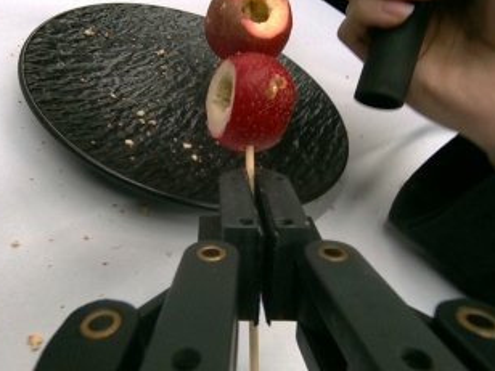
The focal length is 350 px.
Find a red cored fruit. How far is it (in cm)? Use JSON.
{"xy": [251, 89], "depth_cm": 8.9}
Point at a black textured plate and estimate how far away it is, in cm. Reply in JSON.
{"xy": [119, 61], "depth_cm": 23.3}
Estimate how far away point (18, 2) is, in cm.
26.5
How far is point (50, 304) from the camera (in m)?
0.129
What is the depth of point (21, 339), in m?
0.119
